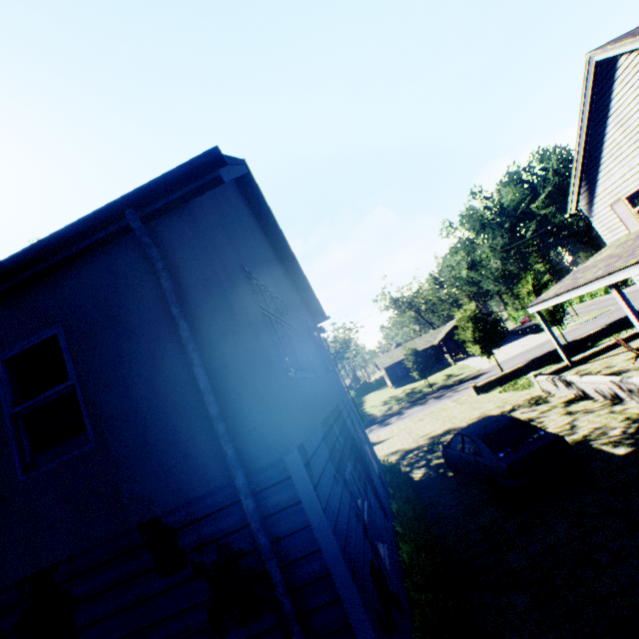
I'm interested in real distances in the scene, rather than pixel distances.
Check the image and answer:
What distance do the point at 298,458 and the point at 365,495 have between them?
365 cm

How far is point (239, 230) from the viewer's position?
6598 millimetres

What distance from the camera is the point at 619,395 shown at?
10602 mm

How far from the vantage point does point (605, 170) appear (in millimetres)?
14469

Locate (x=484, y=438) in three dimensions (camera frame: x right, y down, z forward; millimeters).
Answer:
(4477, 3233, 8656)

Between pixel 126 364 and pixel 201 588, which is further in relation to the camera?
pixel 126 364

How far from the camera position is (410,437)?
19.8m

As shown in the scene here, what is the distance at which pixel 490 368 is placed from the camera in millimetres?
35625

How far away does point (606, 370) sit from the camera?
12633 mm

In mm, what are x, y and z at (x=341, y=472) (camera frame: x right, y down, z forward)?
(360, 2453, 5113)

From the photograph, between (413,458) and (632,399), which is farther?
(413,458)

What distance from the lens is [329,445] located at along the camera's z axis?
5.21 metres

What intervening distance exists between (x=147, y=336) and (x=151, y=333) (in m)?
0.06

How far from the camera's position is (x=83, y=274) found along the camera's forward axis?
4.08m

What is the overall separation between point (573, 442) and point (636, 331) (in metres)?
9.87

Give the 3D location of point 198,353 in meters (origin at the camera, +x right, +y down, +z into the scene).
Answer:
(-1.36, 0.39, 3.59)

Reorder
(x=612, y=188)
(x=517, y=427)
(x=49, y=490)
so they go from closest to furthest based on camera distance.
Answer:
(x=49, y=490)
(x=517, y=427)
(x=612, y=188)

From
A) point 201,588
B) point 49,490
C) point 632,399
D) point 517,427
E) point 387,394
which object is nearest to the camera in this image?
point 201,588

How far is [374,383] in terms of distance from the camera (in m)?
78.7

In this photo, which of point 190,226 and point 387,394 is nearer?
point 190,226

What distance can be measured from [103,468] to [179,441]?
95cm

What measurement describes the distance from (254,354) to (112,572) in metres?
2.74

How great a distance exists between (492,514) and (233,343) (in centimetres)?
818
